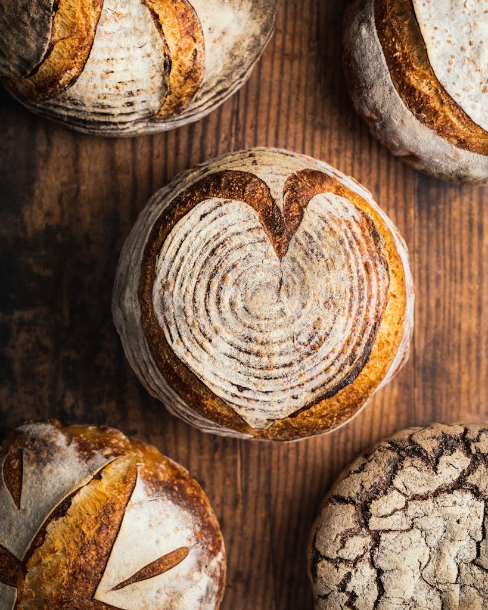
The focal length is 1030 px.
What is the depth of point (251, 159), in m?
0.771
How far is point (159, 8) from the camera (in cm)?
74.7
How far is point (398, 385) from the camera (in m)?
0.874
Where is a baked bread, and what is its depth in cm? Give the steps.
Position in the image: (263, 297)
Edge pixels: (117, 280), (412, 314)
Span in the image = √((412 − 117)² + (314 − 280)²) = 297 px
Physical span ≈ 21.5 cm
Depth = focal length × physical span / span in the image = 1030 × 21.5 / 297 = 74.6 cm
